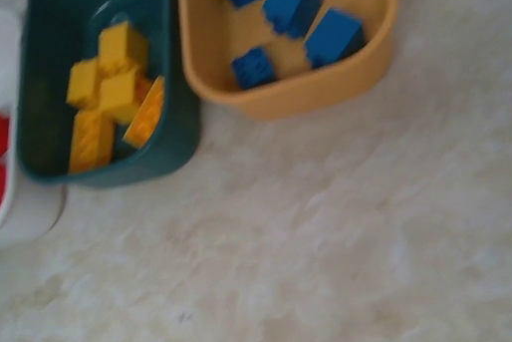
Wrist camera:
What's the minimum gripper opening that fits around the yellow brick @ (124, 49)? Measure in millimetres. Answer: about 45 mm
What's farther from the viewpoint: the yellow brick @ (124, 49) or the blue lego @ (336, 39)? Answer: the yellow brick
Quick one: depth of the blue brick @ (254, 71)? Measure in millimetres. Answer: about 330 mm
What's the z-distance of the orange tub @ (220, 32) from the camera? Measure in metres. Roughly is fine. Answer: about 0.36 m
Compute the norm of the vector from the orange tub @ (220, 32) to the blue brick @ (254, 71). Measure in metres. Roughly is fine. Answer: about 0.07 m
